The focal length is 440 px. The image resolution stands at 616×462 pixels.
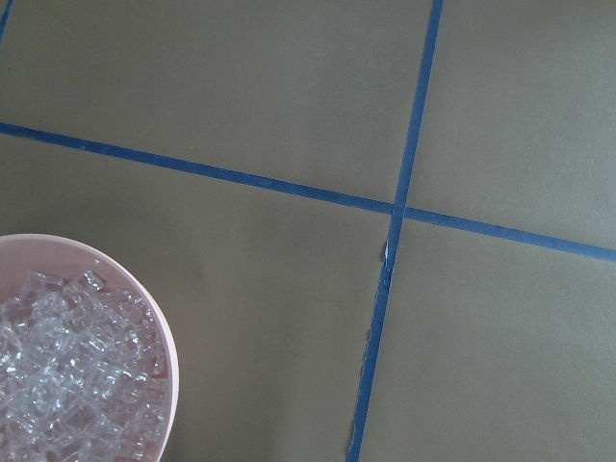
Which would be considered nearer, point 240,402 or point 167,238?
point 240,402

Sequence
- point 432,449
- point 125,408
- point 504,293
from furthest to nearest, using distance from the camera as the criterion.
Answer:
point 504,293, point 432,449, point 125,408

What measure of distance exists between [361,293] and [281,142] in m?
0.153

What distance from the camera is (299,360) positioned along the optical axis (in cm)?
37.2

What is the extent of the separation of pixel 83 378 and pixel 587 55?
0.522 metres

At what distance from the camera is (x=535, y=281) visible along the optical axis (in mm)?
385

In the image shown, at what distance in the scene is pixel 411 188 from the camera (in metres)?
0.399

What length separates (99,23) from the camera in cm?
42.6

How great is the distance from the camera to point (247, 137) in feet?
1.334

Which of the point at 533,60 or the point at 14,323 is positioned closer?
the point at 14,323

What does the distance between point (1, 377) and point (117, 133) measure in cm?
21.9

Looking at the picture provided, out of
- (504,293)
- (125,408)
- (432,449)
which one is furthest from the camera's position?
(504,293)

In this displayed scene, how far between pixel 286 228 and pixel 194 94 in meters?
0.153

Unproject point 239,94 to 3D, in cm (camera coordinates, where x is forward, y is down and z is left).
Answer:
(41.4, -12.5, 6.5)

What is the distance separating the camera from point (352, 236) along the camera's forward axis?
15.39 inches

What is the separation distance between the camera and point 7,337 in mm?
328

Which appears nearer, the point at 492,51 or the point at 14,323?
the point at 14,323

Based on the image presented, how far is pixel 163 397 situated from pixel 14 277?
0.472 feet

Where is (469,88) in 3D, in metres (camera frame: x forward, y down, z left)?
(0.418, -0.133, -0.150)

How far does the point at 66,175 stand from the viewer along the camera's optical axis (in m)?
0.398

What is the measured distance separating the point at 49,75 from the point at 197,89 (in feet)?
0.461

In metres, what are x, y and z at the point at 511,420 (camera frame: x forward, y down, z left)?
(0.365, 0.157, -0.166)

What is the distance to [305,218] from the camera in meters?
0.393
